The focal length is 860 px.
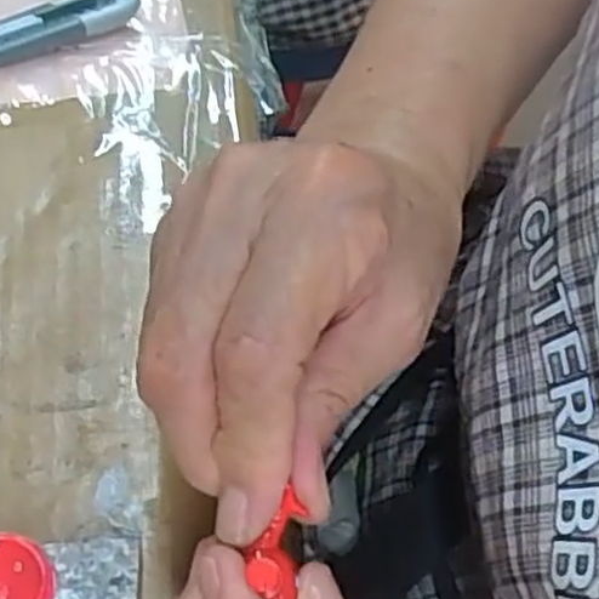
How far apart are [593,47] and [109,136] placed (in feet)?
0.549

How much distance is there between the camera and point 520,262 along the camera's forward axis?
0.783 feet

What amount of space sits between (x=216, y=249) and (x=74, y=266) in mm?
118

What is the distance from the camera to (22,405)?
0.862ft

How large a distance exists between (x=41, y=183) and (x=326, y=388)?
157 millimetres

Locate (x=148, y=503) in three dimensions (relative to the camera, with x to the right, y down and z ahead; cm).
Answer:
(-4.6, 6.2, 25.4)

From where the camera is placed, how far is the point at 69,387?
0.268 meters

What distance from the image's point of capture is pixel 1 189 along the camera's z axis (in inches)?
11.85

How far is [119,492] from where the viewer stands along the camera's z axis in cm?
25.4

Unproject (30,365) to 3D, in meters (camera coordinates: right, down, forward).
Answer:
(-0.088, 0.021, 0.270)

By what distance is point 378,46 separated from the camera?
28.1cm

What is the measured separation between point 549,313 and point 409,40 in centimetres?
10.4

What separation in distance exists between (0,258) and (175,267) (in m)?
0.118

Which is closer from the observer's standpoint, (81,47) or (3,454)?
(3,454)

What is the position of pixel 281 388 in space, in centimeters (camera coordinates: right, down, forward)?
(-0.4, 1.8, 17.7)

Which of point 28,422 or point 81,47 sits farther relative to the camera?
point 81,47

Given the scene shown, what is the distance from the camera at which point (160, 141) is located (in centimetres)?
31.7

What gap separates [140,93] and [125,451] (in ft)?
0.465

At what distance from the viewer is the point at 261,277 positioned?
7.06 inches

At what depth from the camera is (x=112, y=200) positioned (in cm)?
30.3
